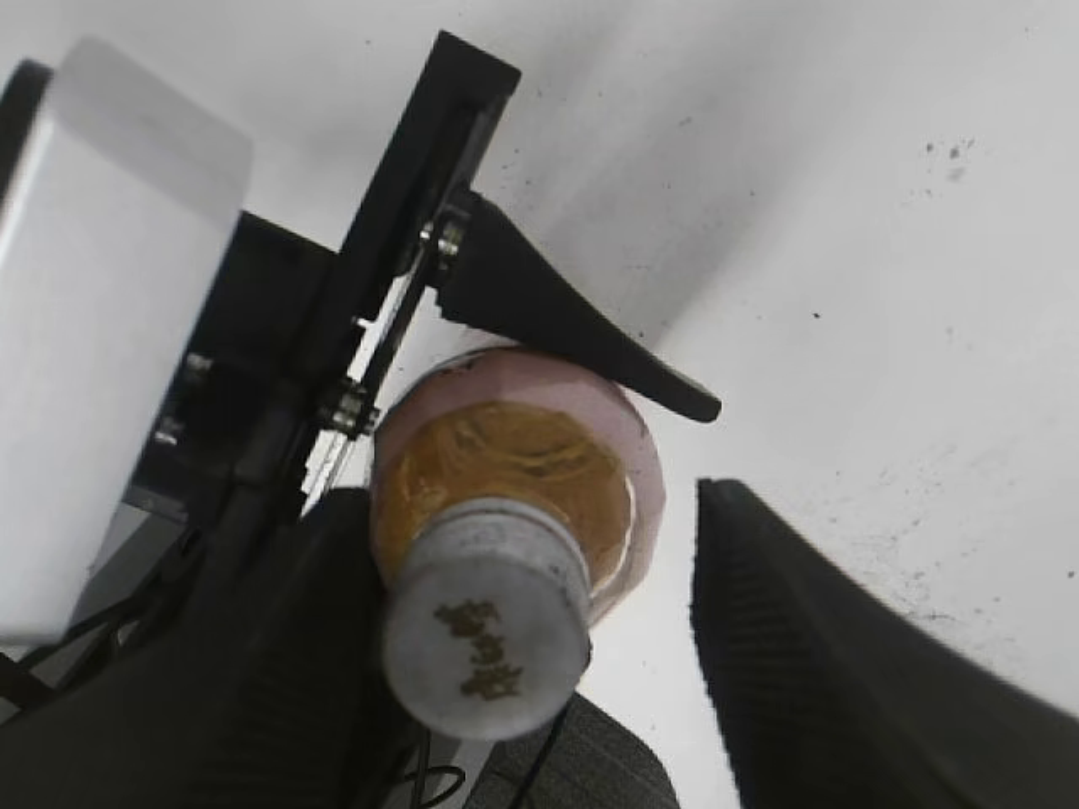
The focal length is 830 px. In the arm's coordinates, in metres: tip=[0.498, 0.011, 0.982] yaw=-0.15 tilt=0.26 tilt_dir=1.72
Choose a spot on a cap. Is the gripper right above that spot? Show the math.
Cap: pixel (484, 632)
Spot straight below the gripper: (535, 547)
Offset right in the picture ≈ -0.007 m
Offset up in the picture ≈ -0.008 m
Picture right, in the arm's axes = (cos(yaw), sin(yaw)) = (cos(-0.15), sin(-0.15)) = (0.989, -0.149)
Picture up, in the arm's axes = (-sin(yaw), cos(yaw)) = (0.149, 0.989)
Move = offset right * picture right + offset up * picture up = -0.007 * (0.989, -0.149) + (-0.008) * (0.149, 0.989) = (-0.008, -0.007) m
New position = tip + move = (0.498, 0.011) + (-0.008, -0.007) = (0.490, 0.004) m
Distance to move = sqrt((-0.008)^2 + (-0.007)^2) = 0.011 m
Lined up (within 0.02 m)? 0.011 < 0.02, so yes
